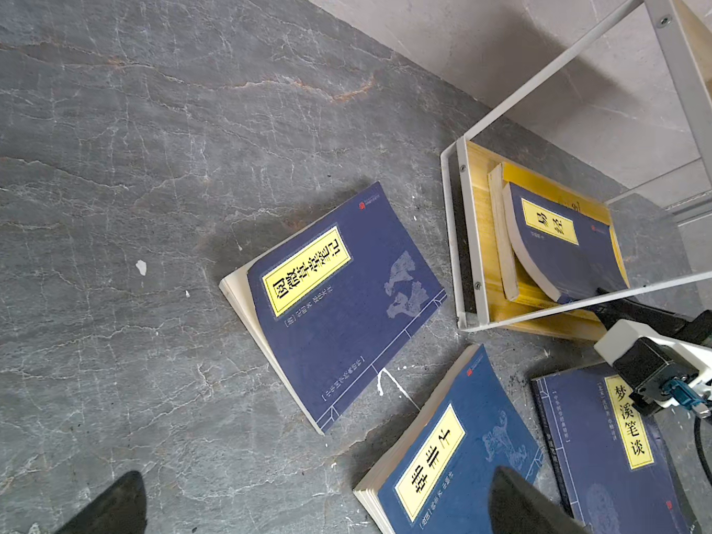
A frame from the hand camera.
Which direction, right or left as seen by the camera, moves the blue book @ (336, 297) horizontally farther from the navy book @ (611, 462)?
left
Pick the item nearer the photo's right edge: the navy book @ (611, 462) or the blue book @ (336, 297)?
the navy book
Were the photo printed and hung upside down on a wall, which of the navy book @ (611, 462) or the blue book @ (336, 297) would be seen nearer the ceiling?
the navy book
